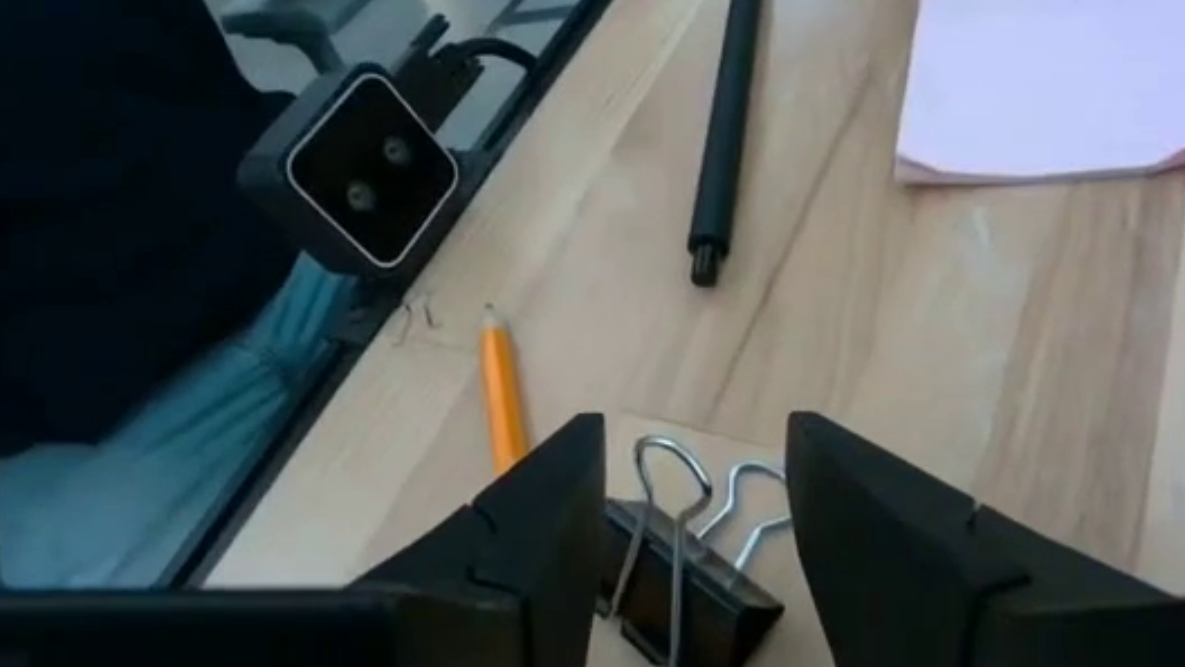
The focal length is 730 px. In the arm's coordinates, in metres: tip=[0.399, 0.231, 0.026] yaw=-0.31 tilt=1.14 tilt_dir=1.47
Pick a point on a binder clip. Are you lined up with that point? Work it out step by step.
Binder clip: at (687, 587)
Spot straight below the gripper: (755, 529)
Offset right in the picture ≈ -0.011 m
Offset up in the picture ≈ -0.012 m
Picture right, in the arm's axes = (cos(yaw), sin(yaw)) = (cos(-0.31), sin(-0.31)) = (0.952, -0.305)
Picture up, in the arm's axes = (-sin(yaw), cos(yaw)) = (0.305, 0.952)
Move = offset right * picture right + offset up * picture up = -0.011 * (0.952, -0.305) + (-0.012) * (0.305, 0.952) = (-0.014, -0.008) m
New position = tip + move = (0.399, 0.231) + (-0.014, -0.008) = (0.385, 0.223) m
Length of the move = sqrt((-0.014)^2 + (-0.008)^2) = 0.016 m
Lined up (within 0.02 m)? 0.016 < 0.02, so yes
